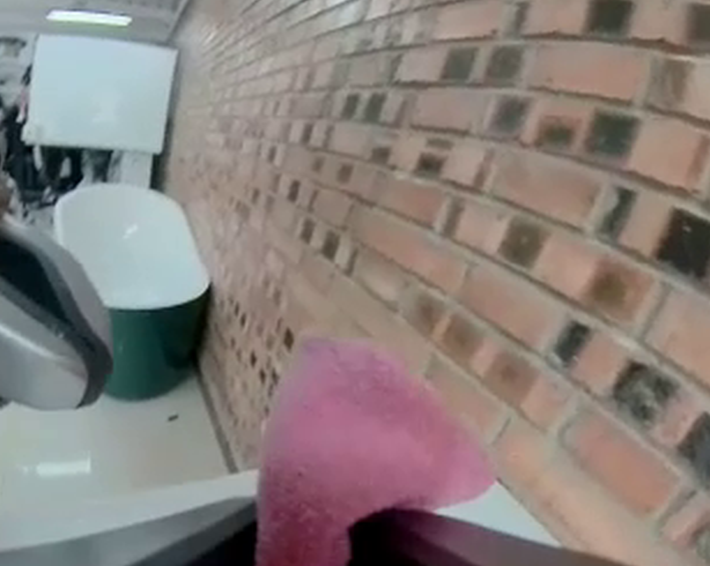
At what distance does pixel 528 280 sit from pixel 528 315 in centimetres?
3.4

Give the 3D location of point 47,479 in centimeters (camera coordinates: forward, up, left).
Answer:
(83.5, -68.5, 108.9)

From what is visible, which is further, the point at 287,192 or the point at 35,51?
the point at 35,51

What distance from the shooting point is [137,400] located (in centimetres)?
125.0

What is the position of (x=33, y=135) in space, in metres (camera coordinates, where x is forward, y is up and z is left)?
(2.115, 1.340, 2.590)

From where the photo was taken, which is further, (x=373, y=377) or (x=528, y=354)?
(x=528, y=354)

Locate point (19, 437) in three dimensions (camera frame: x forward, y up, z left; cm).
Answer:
(90.4, -57.7, 129.7)

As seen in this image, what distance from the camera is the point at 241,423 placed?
101.3cm

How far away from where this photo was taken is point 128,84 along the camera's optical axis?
2388mm

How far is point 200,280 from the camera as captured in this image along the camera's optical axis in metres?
1.33

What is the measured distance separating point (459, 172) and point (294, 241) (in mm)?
426

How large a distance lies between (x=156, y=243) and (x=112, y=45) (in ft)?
6.82

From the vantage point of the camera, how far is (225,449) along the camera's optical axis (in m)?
1.15

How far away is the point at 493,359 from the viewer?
365mm

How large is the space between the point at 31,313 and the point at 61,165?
3.90 metres

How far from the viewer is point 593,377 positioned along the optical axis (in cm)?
28.0

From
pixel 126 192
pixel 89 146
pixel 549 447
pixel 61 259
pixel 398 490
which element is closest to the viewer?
pixel 398 490

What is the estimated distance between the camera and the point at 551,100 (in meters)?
0.32

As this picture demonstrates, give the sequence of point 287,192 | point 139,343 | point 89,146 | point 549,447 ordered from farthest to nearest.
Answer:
1. point 89,146
2. point 139,343
3. point 287,192
4. point 549,447

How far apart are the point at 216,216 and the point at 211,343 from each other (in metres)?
0.51

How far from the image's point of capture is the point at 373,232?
53.9 centimetres

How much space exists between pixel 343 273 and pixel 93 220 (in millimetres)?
1676
